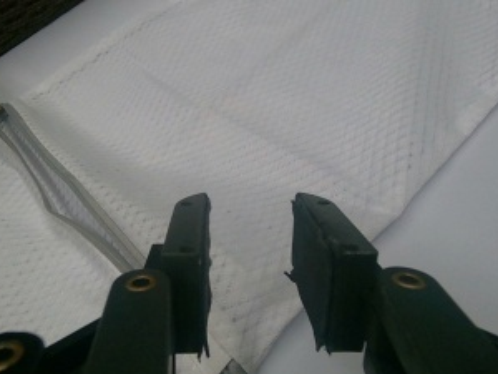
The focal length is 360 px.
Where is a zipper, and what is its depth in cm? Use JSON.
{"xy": [72, 205], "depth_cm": 22.9}
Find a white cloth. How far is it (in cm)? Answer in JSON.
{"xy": [248, 102], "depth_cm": 24.5}
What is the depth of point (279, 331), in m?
0.162
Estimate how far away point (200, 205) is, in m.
0.101
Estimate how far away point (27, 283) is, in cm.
20.9
